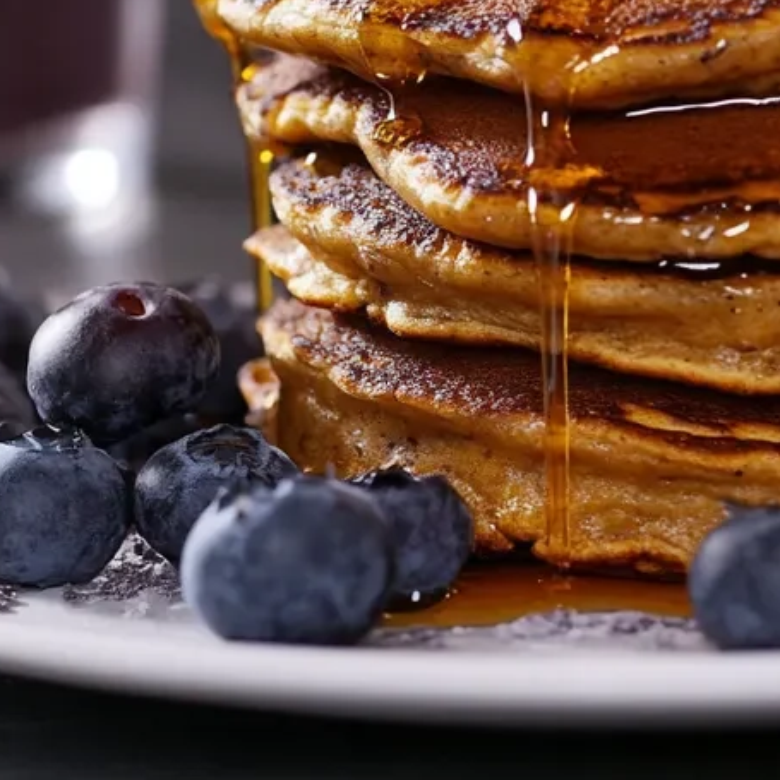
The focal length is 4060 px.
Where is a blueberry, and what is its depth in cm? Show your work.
Location: (290, 564)
Edges: (182, 575), (393, 554)
Apparent size = sqrt((393 - 182)^2 + (575 - 554)^2) = 212 px
True size: about 1.7 cm
Distance from the camera = focal length * true size / apparent size = 4060 * 1.7 / 212 = 32.6 cm
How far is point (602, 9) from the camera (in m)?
0.34
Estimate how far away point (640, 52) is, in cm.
33.8
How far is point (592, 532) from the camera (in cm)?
35.1
